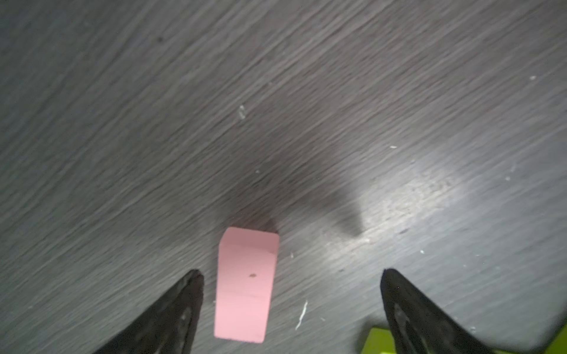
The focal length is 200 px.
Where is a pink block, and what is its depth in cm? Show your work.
Pixel: (245, 288)
Endpoints: (216, 281), (272, 288)
Size in pixels = √((272 - 216)² + (288 - 281)²) = 56 px
True size ≈ 2.8 cm
Depth = focal length · true size / size in pixels = 200 · 2.8 / 56 = 10.0 cm
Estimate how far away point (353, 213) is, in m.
0.10
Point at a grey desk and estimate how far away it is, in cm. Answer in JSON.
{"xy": [276, 92], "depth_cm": 8.9}
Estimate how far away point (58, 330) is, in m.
0.13
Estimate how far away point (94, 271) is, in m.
0.12
